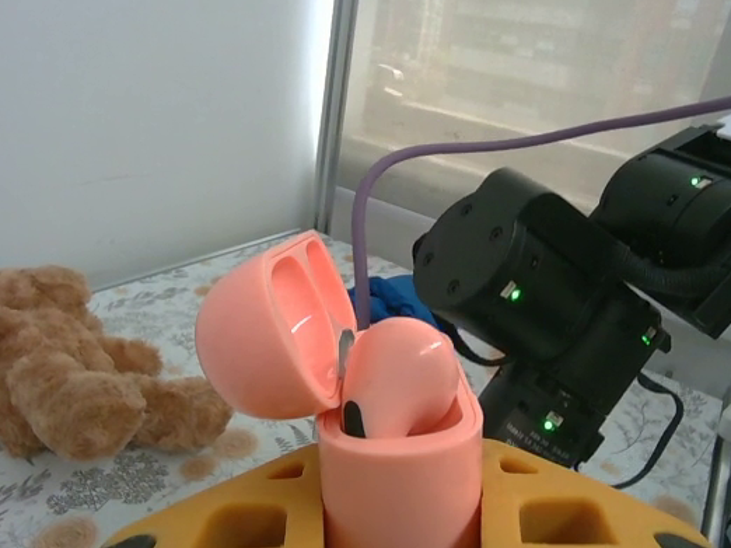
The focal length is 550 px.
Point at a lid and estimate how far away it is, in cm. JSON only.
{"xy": [272, 323], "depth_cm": 6.3}
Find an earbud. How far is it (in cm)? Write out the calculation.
Position in the image: (402, 372)
Edge pixels: (345, 377), (460, 377)
Size in pixels = 460 - 345 = 115 px
True size ~ 1.5 cm
Distance from the camera = focal length * true size / size in pixels = 550 * 1.5 / 115 = 7.2 cm
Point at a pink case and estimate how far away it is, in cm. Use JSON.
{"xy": [402, 498], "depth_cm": 6.2}
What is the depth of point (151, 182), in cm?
77.4
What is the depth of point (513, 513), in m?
0.068
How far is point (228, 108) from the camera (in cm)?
83.8
